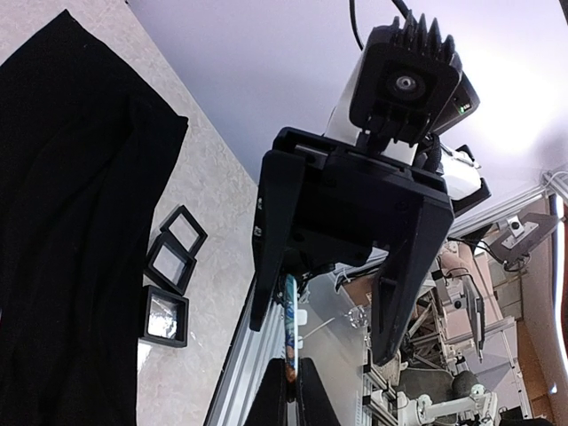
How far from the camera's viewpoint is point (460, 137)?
2.178ft

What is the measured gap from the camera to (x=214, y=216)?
22.32 inches

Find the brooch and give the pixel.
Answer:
(288, 328)

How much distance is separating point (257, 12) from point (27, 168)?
56.0cm

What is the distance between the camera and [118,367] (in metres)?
0.282

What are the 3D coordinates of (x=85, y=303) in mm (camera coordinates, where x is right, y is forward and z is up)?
(-211, 278, -100)

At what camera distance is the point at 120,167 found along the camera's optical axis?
1.297 feet

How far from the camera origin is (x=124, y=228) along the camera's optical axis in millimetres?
369

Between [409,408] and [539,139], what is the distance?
97.3 cm

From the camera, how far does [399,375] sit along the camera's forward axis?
1327 mm

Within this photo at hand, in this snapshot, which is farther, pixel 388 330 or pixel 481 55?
pixel 481 55

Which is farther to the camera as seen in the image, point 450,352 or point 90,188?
point 450,352

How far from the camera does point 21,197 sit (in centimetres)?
25.2

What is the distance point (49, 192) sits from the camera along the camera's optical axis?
0.955 feet

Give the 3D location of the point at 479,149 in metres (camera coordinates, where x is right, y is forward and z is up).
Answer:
(0.496, 0.666, 0.153)

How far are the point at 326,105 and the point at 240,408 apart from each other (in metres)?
0.692

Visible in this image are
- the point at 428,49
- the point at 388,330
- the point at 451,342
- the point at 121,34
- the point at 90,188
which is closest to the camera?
the point at 428,49

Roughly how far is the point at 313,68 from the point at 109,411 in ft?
2.319
